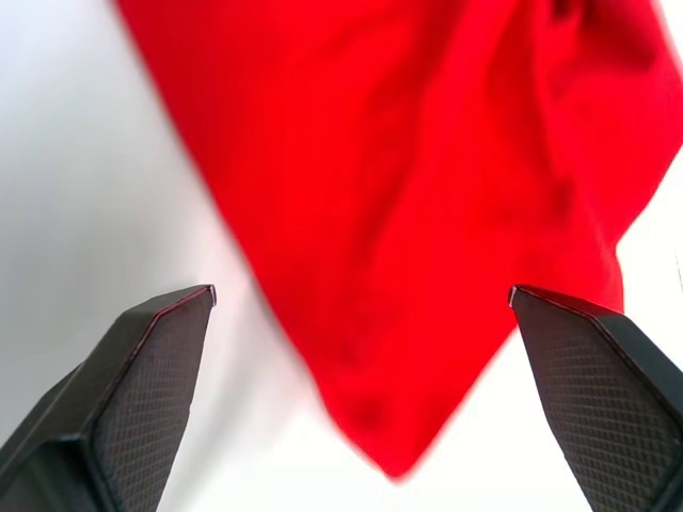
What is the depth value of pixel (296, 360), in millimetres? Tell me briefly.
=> I'd say 119 millimeters.
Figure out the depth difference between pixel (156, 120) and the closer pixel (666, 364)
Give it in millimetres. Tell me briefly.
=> About 45 millimeters.
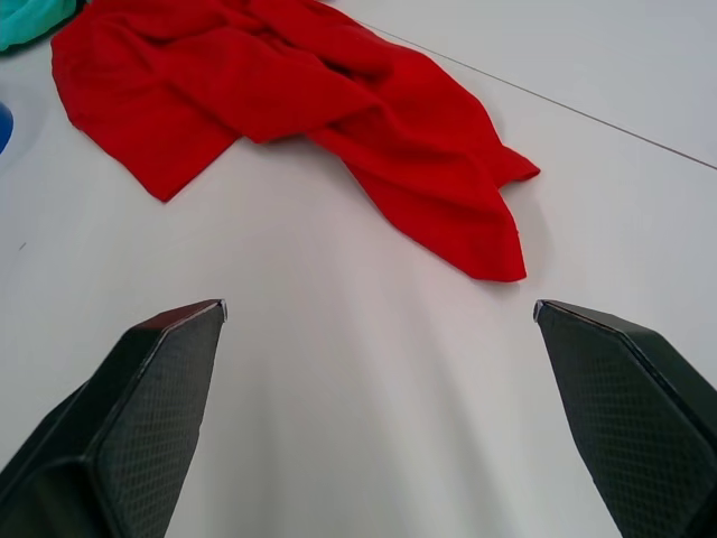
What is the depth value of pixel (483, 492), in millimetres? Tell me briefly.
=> I'd say 162 millimeters.
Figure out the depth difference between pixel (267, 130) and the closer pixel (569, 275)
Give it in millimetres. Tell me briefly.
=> About 65 millimeters.
